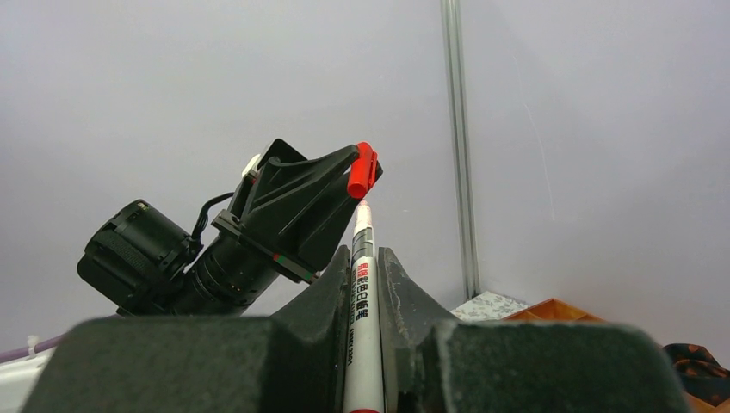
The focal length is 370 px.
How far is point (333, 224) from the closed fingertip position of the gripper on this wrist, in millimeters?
88

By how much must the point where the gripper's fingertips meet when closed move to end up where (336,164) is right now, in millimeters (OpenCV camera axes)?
(-18, -45, 67)

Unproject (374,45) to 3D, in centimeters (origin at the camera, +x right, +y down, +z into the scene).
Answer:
(1.1, -34.7, 77.7)

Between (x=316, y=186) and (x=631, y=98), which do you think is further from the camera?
(x=631, y=98)

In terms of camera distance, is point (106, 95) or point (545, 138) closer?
point (106, 95)

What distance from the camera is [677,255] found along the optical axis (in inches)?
24.97

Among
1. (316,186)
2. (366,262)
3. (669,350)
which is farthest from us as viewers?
(669,350)

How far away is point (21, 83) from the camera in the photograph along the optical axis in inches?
18.88

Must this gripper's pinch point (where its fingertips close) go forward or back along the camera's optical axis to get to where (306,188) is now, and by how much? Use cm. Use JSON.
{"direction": "forward", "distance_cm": 7.3}

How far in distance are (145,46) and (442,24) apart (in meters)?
0.64

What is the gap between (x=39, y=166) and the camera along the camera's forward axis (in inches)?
19.57

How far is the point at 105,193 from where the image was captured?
542 millimetres

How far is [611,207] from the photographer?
70.1 cm

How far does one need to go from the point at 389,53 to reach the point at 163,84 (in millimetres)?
454

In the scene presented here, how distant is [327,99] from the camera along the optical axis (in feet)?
2.39

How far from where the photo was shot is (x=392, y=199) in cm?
85.5

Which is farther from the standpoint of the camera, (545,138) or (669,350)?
(545,138)

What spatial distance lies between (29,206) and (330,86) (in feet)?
1.66

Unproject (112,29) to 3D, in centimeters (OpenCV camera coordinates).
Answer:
(-36.7, -25.9, 52.7)

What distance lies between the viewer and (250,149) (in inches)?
25.77

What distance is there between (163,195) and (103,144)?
10.6cm

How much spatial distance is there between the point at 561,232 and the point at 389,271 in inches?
31.40

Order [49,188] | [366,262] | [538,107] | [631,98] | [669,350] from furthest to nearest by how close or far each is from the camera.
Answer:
1. [538,107]
2. [631,98]
3. [669,350]
4. [49,188]
5. [366,262]

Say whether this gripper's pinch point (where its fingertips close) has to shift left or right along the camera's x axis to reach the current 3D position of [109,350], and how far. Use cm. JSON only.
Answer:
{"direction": "left", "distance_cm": 2.2}

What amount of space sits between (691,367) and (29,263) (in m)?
0.97

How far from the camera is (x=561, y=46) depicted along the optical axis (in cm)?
70.8

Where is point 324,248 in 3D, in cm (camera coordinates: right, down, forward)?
(-2.8, 2.4, 24.0)
